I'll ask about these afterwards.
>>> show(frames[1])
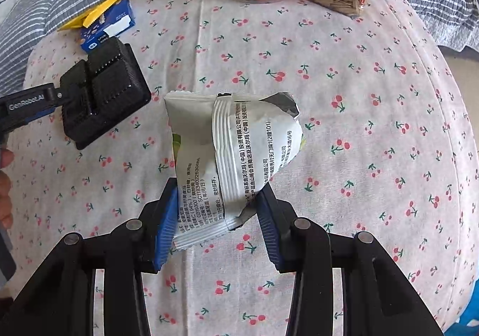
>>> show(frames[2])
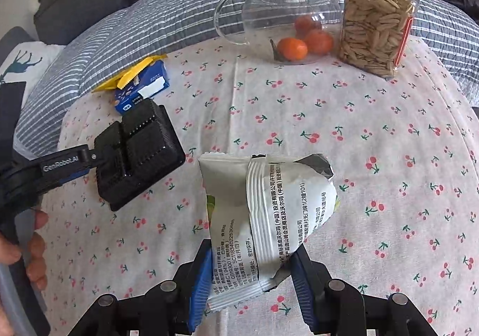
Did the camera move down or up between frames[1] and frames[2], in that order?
up
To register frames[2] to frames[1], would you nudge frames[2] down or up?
up
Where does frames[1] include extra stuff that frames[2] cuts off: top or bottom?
bottom
